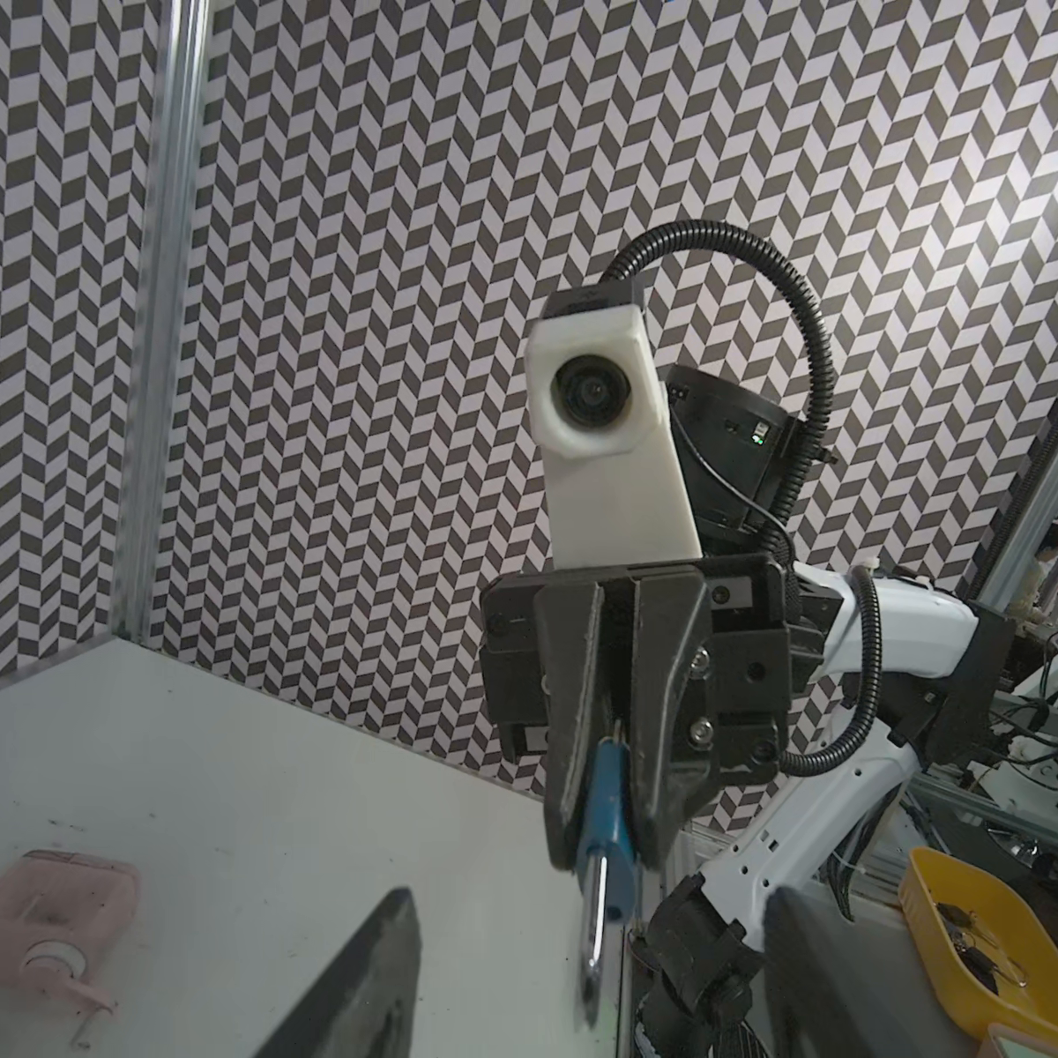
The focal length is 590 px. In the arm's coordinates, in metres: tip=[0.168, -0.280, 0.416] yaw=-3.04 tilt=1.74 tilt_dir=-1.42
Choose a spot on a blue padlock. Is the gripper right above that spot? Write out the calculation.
Blue padlock: at (606, 821)
Going straight down, the gripper lands: below the image
Gap right in the image ~ 0.004 m
Gap up in the image ~ 0.023 m
Image right, in the arm's axes = (cos(yaw), sin(yaw)) = (cos(-3.04), sin(-3.04)) = (-0.995, -0.101)
Image up, in the arm's axes = (-sin(yaw), cos(yaw)) = (0.101, -0.995)
Move = gap right * image right + gap up * image up = 0.004 * (-0.995, -0.101) + 0.023 * (0.101, -0.995) = (-0.002, -0.023) m
Goal = tip + move = (0.168, -0.280) + (-0.002, -0.023) = (0.166, -0.303) m
Length of the move = sqrt((-0.002)**2 + (-0.023)**2) = 0.023 m
Lined up (within 0.02 m)? 0.023 >= 0.02, so no
